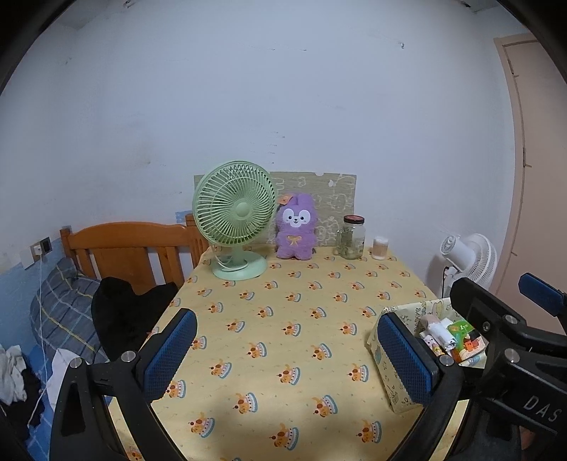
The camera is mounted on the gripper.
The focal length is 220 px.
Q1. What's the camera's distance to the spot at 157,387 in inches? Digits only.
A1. 2.5

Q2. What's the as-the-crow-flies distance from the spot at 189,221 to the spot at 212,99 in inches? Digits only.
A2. 18.3

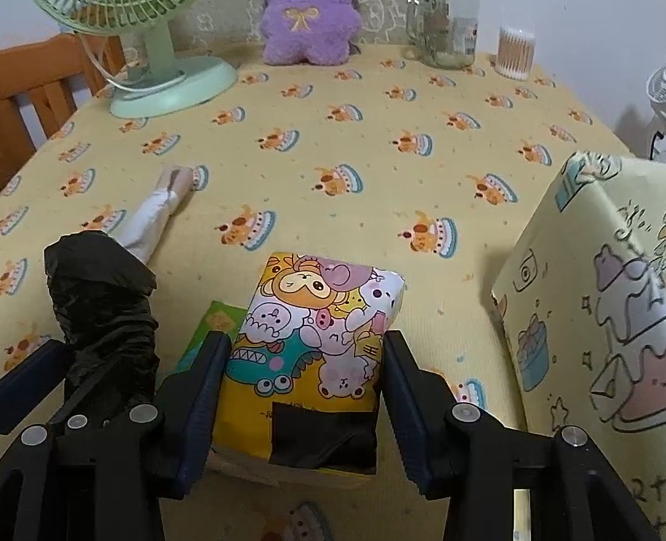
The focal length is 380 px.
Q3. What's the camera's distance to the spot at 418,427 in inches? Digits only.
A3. 3.1

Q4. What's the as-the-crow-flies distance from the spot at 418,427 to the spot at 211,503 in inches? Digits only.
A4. 4.1

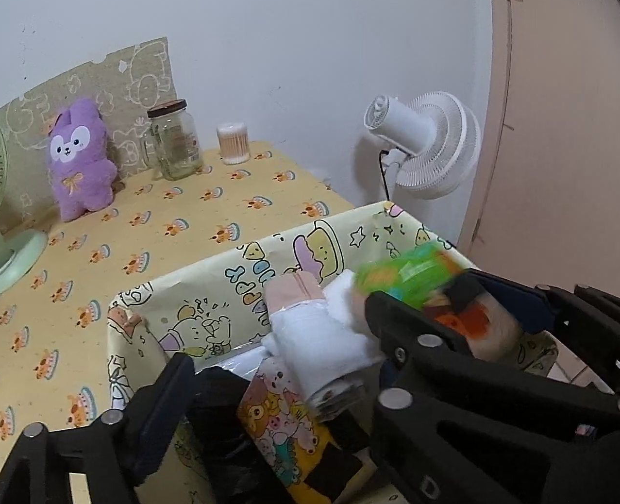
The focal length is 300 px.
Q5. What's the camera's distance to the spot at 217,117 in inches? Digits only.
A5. 22.8

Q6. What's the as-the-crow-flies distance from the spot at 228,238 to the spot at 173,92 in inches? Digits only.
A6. 15.5

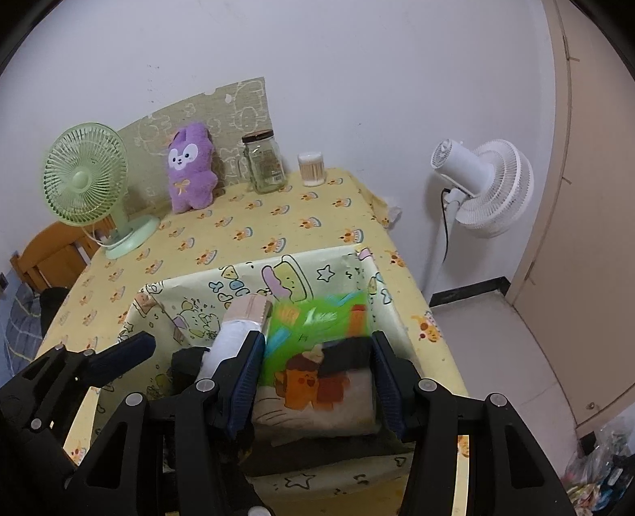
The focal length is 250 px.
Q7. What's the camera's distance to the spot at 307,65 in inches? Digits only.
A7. 18.9

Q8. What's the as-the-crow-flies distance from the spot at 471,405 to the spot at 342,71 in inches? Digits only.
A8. 26.7

